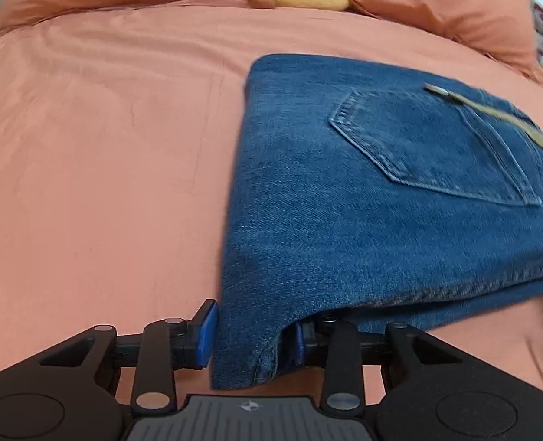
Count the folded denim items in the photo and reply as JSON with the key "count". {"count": 1}
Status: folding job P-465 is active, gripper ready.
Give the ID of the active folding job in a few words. P-465
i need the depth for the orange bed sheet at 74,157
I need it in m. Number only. 0.206
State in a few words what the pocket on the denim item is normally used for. Holding small items
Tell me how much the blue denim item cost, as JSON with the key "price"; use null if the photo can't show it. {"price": null}
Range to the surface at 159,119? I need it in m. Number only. 0.241
